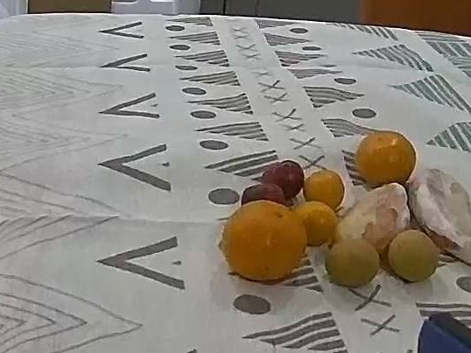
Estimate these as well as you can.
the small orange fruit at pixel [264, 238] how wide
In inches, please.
Approx. 1.6 inches.
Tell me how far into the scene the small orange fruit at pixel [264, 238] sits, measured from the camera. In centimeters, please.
Approx. 31.2 centimeters.
